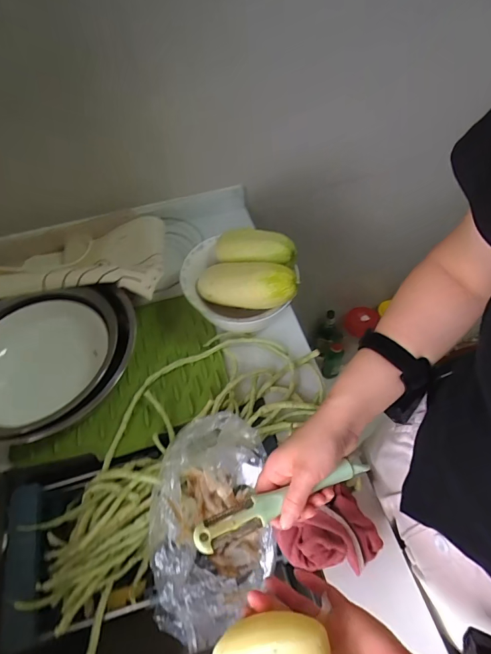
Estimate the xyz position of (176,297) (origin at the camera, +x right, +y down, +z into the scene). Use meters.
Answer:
(-0.135, -0.057, 0.731)

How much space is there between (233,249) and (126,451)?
0.37 meters

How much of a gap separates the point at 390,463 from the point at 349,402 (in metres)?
0.13

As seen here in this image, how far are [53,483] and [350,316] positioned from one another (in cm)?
113.6

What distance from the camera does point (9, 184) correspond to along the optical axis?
29.35 inches

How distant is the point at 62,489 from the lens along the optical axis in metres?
0.58

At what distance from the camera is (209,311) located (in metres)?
0.62

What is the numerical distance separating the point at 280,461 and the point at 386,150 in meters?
0.95

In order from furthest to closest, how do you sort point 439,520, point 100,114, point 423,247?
point 423,247 → point 100,114 → point 439,520

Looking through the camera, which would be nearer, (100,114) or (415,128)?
(100,114)

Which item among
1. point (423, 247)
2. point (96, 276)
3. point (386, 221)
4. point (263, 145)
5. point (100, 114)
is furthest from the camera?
point (423, 247)

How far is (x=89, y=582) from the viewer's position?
46.2cm

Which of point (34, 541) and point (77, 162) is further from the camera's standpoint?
point (77, 162)

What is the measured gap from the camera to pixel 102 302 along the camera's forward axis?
2.008 ft

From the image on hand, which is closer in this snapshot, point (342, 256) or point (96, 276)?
point (96, 276)

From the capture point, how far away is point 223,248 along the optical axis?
2.119ft

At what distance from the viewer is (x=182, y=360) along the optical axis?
0.63 meters

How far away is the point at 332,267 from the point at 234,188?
21.04 inches

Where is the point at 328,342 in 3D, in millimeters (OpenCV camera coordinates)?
(327, 62, 1481)

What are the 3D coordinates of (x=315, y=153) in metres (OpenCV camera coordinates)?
(0.162, -0.403, 0.868)

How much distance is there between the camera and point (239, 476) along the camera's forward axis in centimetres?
50.4

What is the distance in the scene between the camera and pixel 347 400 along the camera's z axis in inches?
15.03

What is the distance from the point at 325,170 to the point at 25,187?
683 mm
